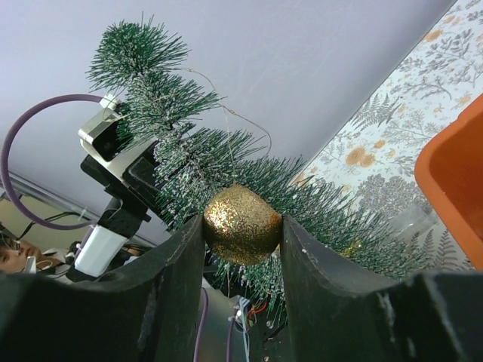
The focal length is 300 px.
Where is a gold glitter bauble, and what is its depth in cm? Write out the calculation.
Location: (242, 228)
Edges: (222, 256), (261, 198)
Span in pixels = sqrt((261 - 222)^2 + (256 - 198)^2) = 70 px
Actual span ≈ 3.2 cm
Depth = focal length * actual span / span in pixels = 300 * 3.2 / 70 = 13.7 cm
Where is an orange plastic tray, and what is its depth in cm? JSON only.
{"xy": [448, 173], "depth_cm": 32.5}
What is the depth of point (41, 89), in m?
0.667
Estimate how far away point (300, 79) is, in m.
0.723
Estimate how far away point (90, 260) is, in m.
0.469
